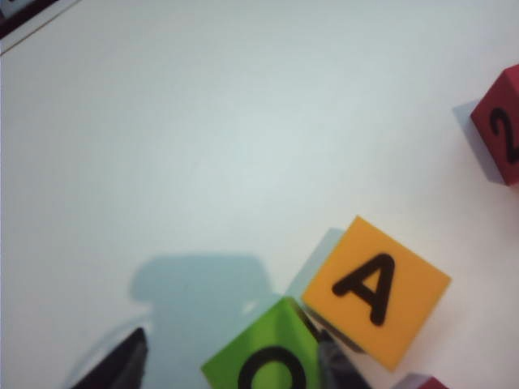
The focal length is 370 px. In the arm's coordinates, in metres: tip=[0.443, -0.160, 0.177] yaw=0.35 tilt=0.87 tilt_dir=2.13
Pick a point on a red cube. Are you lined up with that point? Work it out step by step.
Red cube: at (502, 125)
Going straight down, the gripper lands at: (286, 336)
Gap right in the image ≈ 0.115 m
Gap up in the image ≈ 0.112 m
Image right, in the arm's axes = (cos(yaw), sin(yaw)) = (cos(0.35), sin(0.35)) = (0.939, 0.343)
Image up, in the arm's axes = (-sin(yaw), cos(yaw)) = (-0.343, 0.939)
Move = gap right × image right + gap up × image up = 0.115 × (0.939, 0.343) + 0.112 × (-0.343, 0.939) = (0.070, 0.145) m
Target = tip + move = (0.443, -0.160) + (0.070, 0.145) = (0.513, -0.015) m
Length of the move = √(0.070² + 0.145²) = 0.161 m
Lined up (within 0.02 m)? 0.161 ≥ 0.02, so no
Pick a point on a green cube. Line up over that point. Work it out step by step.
Green cube: at (268, 360)
Going straight down, the gripper lands at: (286, 336)
Gap right in the image ≈ -0.009 m
Gap up in the image ≈ -0.010 m
Image right, in the arm's axes = (cos(yaw), sin(yaw)) = (cos(0.35), sin(0.35)) = (0.939, 0.343)
Image up, in the arm's axes = (-sin(yaw), cos(yaw)) = (-0.343, 0.939)
Move = gap right × image right + gap up × image up = -0.009 × (0.939, 0.343) + (-0.010) × (-0.343, 0.939) = (-0.005, -0.012) m
Target = tip + move = (0.443, -0.160) + (-0.005, -0.012) = (0.438, -0.172) m
Length of the move = √((-0.005)² + (-0.012)²) = 0.013 m
Lined up before the move (within 0.02 m)? 0.013 < 0.02, so yes
